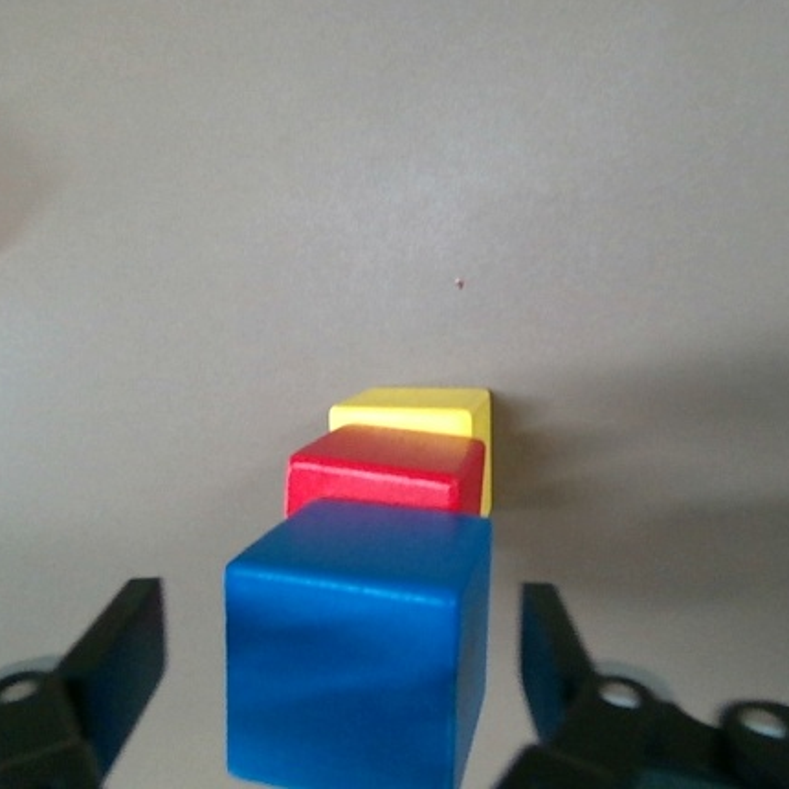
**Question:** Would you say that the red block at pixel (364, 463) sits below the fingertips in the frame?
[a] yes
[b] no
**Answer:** b

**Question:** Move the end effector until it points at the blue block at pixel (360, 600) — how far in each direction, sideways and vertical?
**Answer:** right by 0.004 m / up by 0.014 m

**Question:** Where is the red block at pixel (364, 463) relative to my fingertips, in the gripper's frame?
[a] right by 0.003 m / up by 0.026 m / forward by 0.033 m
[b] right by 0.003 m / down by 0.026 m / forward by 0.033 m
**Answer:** a

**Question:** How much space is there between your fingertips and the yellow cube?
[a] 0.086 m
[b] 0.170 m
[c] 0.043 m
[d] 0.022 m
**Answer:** a

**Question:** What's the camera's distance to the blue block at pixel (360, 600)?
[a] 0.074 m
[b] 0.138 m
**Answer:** b

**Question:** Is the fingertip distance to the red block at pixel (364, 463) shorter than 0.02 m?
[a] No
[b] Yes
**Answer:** a

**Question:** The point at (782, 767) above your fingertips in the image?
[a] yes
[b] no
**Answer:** b

